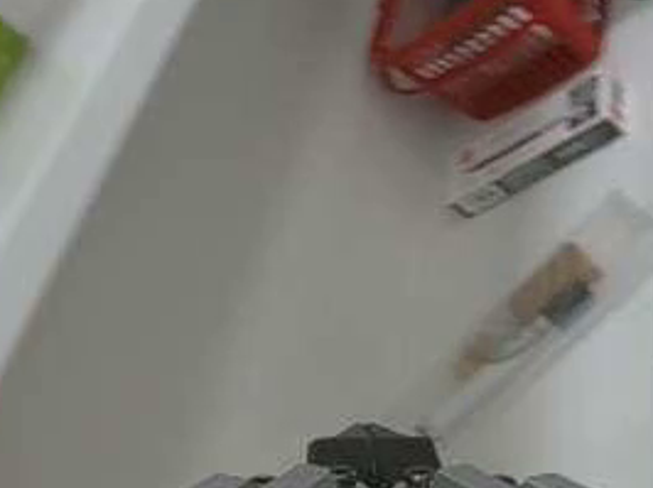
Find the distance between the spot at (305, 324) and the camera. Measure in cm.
The camera is 62.5 cm from the spot at (305, 324).
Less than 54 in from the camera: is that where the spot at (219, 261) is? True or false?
true
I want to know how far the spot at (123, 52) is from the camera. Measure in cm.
Looks like 30.0 cm.
